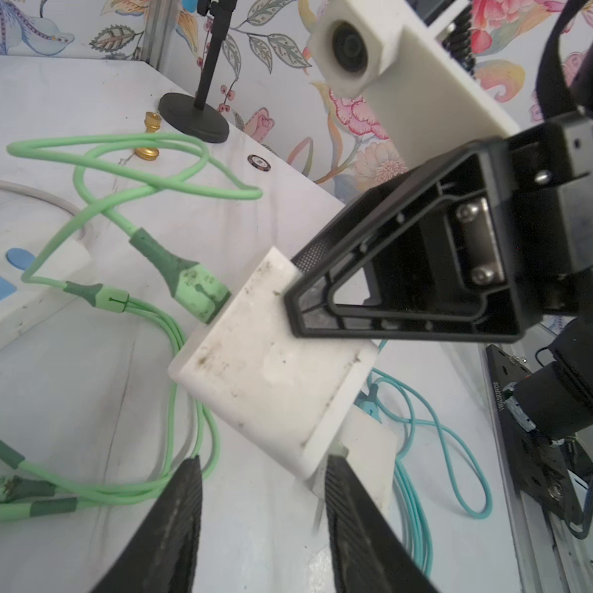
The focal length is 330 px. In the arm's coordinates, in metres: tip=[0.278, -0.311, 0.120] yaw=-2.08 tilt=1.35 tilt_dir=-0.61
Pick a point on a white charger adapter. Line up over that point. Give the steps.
White charger adapter: pixel (258, 354)
Where the gripper would land: (170, 569)
Error right in the picture ≈ -0.011 m (measured in the arm's xy plane; from this camera angle, the point appears right of the landing spot)
Error up in the picture ≈ 0.026 m
Picture right, in the arm's axes = (cos(yaw), sin(yaw)) = (cos(-2.08), sin(-2.08)) = (-0.487, -0.873)
Picture up, in the arm's axes = (-sin(yaw), cos(yaw)) = (0.873, -0.487)
Move = error right × picture right + error up × picture up = -0.011 × (-0.487, -0.873) + 0.026 × (0.873, -0.487) = (0.028, -0.003) m
New position = tip + move = (0.278, -0.311) + (0.028, -0.003) = (0.306, -0.314) m
Distance to move = √(0.028² + (-0.003)²) = 0.028 m
Lined up already (within 0.02 m)? 0.028 ≥ 0.02, so no
